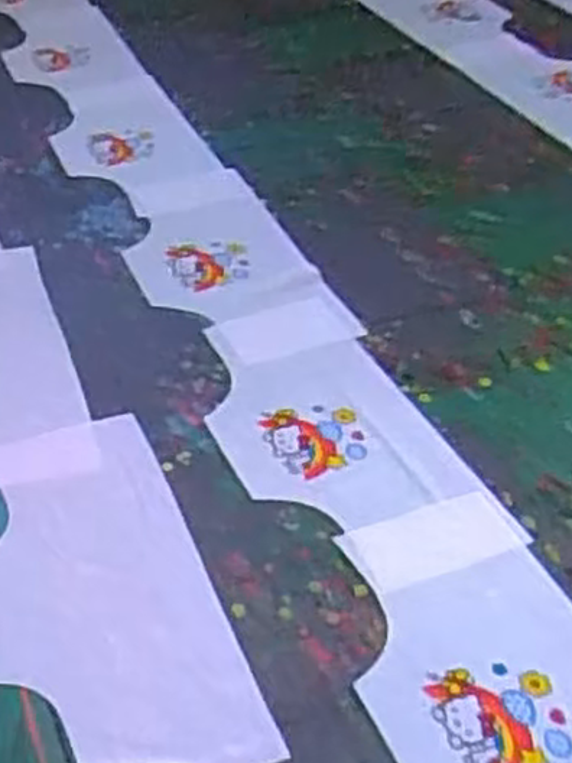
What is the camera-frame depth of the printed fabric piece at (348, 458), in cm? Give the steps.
Edges: (234, 318), (440, 576)
Actual size across the line of sight ≈ 26.8 cm
Size in pixels = √((440 − 234)² + (576 − 318)²) = 330 px
Focal length ≈ 1020 px
Distance = focal length × actual size / size in pixels = 1020 × 26.8 / 330 = 82.8 cm
